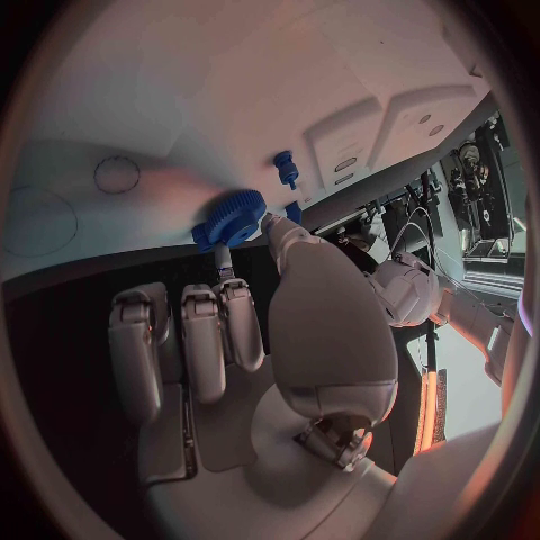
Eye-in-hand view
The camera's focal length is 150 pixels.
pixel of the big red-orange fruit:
no big red-orange fruit visible
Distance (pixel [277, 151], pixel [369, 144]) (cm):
8.9
